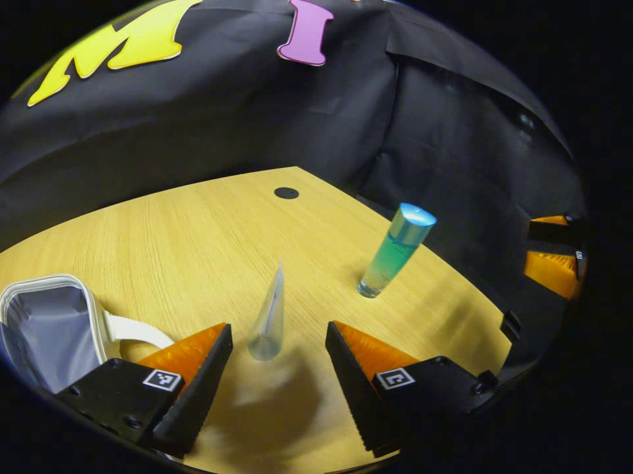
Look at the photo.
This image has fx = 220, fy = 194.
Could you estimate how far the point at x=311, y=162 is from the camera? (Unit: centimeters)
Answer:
55.3 centimeters.
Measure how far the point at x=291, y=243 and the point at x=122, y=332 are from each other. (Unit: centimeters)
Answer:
25.4 centimeters.
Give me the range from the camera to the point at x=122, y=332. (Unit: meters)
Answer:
0.106 meters.
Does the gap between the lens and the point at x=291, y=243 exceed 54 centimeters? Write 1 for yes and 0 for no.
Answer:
0
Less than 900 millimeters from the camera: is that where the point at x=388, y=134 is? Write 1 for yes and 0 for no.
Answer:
1
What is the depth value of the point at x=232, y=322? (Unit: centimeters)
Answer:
18.7 centimeters.
